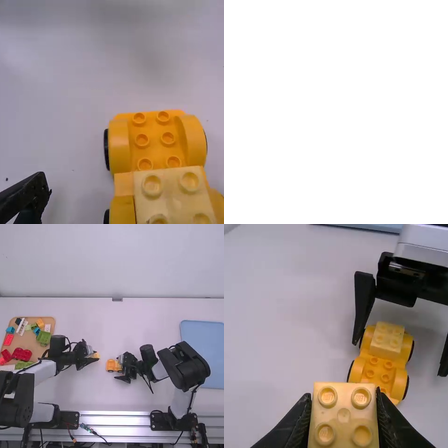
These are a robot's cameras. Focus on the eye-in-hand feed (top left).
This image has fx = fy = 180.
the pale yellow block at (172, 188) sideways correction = 15 millimeters right
